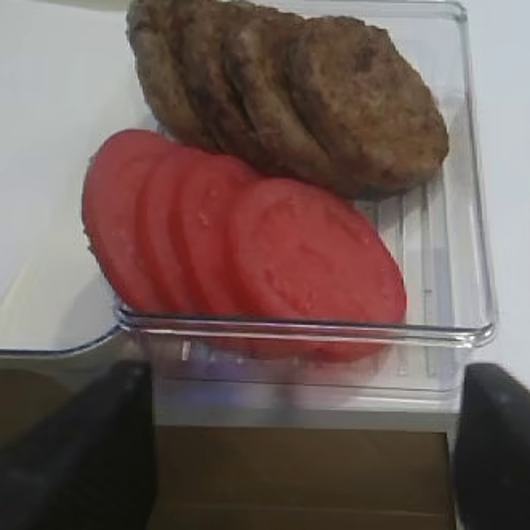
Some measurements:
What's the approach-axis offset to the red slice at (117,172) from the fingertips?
Approximately 169 millimetres.
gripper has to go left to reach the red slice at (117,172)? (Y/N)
Y.
